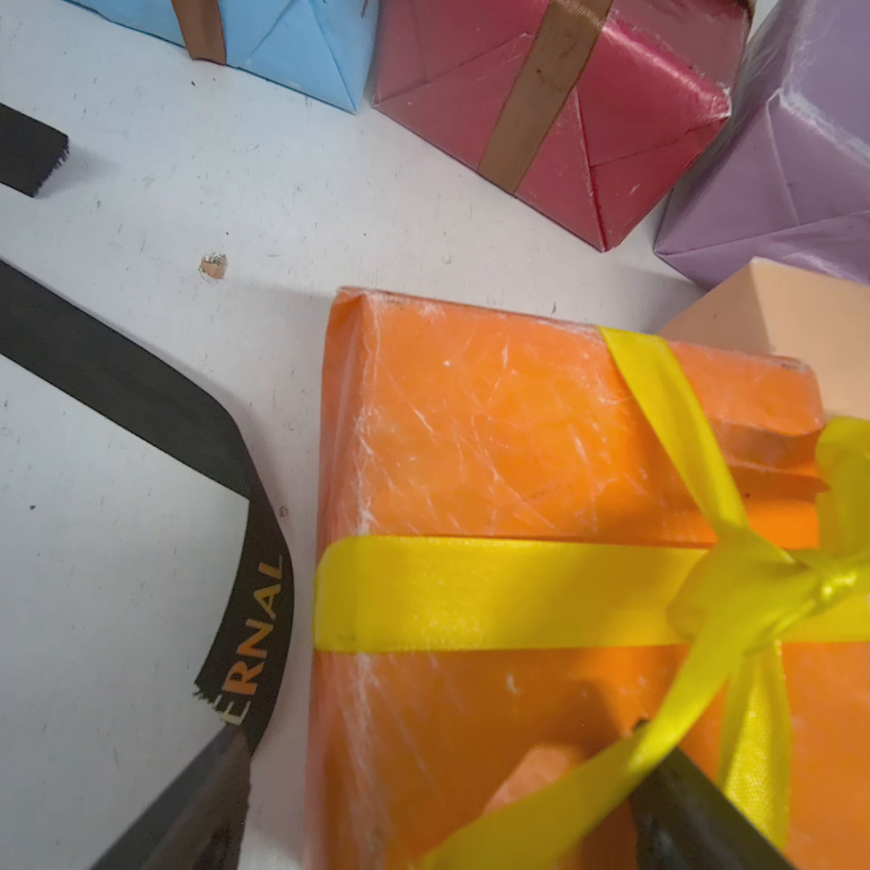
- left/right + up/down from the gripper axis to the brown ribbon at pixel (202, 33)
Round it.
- The gripper should go 8 cm to the left and 14 cm up.
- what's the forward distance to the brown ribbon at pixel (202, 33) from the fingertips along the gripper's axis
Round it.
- 19 cm along the approach axis.
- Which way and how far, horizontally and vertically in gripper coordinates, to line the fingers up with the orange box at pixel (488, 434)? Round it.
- The in-plane displacement from the gripper axis to the orange box at pixel (488, 434) amounts to 2 cm to the right and 4 cm up.
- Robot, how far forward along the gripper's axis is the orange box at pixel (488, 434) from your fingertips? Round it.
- It's 3 cm.
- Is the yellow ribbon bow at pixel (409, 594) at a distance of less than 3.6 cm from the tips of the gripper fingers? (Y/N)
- Y
